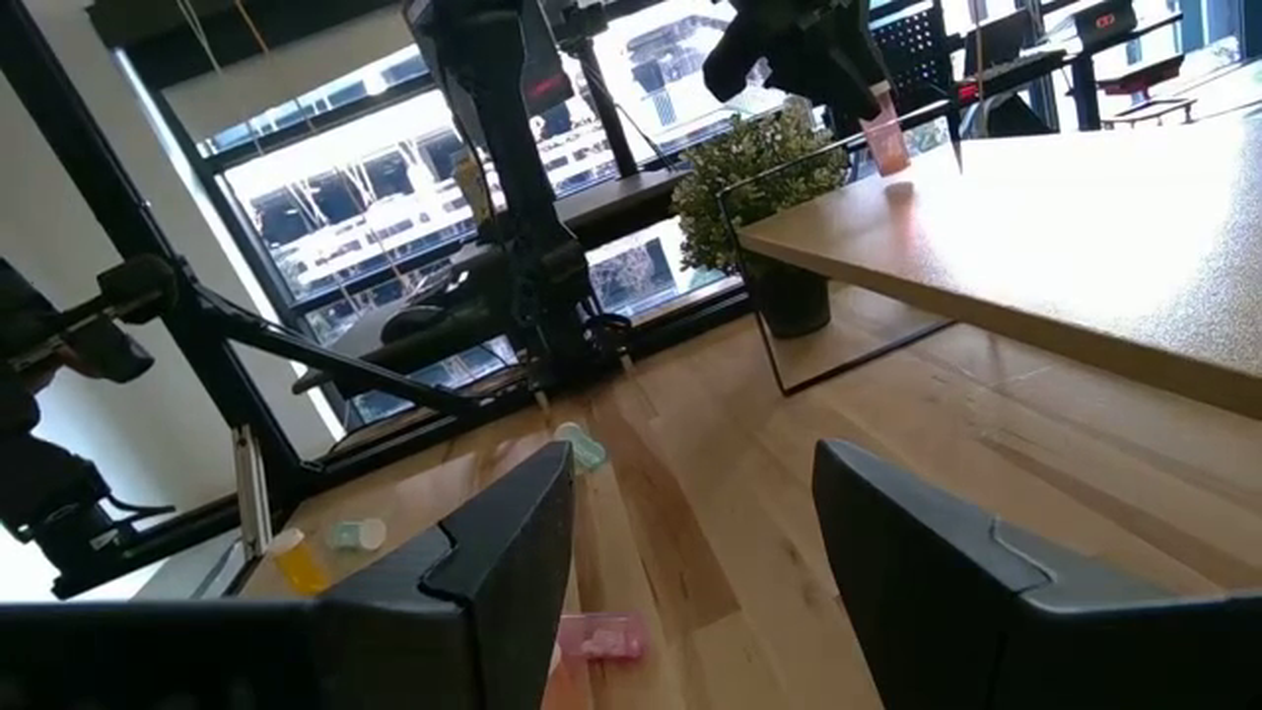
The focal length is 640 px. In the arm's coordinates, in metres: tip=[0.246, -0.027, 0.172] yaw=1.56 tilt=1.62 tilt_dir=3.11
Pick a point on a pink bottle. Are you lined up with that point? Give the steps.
Pink bottle: pixel (590, 636)
Spot straight below the gripper: below the image
Error right in the image ≈ -0.107 m
Error up in the image ≈ 0.193 m
Image right, in the arm's axes = (cos(yaw), sin(yaw)) = (cos(1.56), sin(1.56)) = (0.011, 1.000)
Image up, in the arm's axes = (-sin(yaw), cos(yaw)) = (-1.000, 0.011)
Move = error right × image right + error up × image up = -0.107 × (0.011, 1.000) + 0.193 × (-1.000, 0.011) = (-0.194, -0.105) m
Goal = tip + move = (0.246, -0.027) + (-0.194, -0.105) = (0.052, -0.132) m
Length of the move = √((-0.194)² + (-0.105)²) = 0.221 m
Lined up (within 0.02 m)? 0.221 ≥ 0.02, so no
